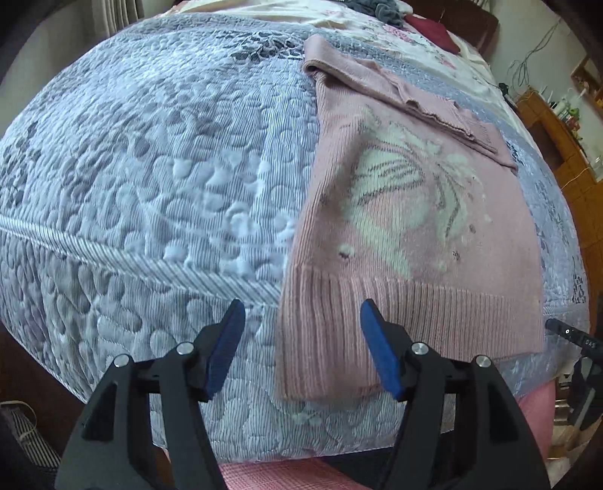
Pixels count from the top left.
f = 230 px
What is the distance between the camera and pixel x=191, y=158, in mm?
162

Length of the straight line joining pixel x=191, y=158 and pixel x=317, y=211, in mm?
111

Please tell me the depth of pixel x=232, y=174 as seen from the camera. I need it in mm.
174

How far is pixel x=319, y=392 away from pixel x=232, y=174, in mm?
170

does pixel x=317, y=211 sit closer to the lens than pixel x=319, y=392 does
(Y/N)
N.

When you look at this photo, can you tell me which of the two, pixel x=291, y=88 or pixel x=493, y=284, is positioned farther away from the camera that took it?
pixel x=291, y=88

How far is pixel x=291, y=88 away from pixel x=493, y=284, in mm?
347

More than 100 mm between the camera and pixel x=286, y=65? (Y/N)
Y.

